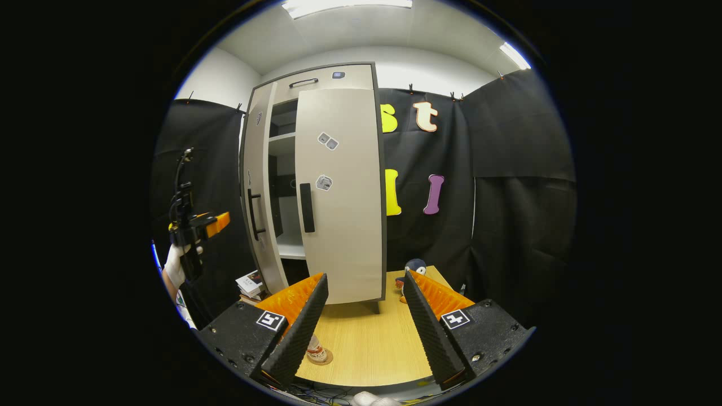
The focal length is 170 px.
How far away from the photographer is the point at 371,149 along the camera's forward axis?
1.519ft

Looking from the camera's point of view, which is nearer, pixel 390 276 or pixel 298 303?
pixel 298 303

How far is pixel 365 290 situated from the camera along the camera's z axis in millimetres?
566

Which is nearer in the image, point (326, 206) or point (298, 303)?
point (298, 303)

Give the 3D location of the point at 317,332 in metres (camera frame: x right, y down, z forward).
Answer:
(-0.170, 0.516, 0.488)

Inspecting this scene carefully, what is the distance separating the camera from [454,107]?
855 mm

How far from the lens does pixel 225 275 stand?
29.16 inches

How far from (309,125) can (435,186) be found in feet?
2.961

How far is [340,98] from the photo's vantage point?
404mm

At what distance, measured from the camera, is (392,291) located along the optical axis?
79.3 cm

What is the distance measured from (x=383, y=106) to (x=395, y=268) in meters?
1.309

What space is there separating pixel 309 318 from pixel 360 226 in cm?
42.4

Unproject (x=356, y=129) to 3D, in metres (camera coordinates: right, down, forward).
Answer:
(-0.013, -0.290, 0.438)

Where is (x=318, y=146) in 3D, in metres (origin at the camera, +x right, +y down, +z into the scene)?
(-0.120, -0.226, 0.435)

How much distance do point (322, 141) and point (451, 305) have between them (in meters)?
0.496

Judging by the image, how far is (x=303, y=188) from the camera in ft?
1.447

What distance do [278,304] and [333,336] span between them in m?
0.594

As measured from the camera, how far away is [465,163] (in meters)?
0.979

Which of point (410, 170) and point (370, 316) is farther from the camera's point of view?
point (410, 170)

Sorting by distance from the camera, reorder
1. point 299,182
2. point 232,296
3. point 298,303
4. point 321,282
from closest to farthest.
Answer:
point 298,303 → point 321,282 → point 299,182 → point 232,296

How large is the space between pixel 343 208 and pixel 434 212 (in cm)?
81.6

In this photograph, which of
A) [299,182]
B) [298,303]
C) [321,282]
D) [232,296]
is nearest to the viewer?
[298,303]

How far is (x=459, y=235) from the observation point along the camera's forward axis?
3.705 feet
